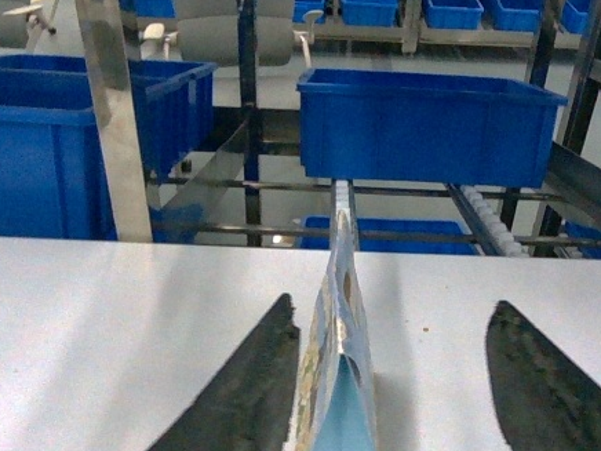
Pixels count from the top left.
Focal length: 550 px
In the image, to point at the bag @ (341, 395), up or down for the end effector? down
Sideways, where's the bag @ (341, 395) compared to the fingertips? (in inches) left: 0.5 inches
The bag @ (341, 395): how far in front of the fingers, along the direction the hand points? (in inches) 4.3 inches
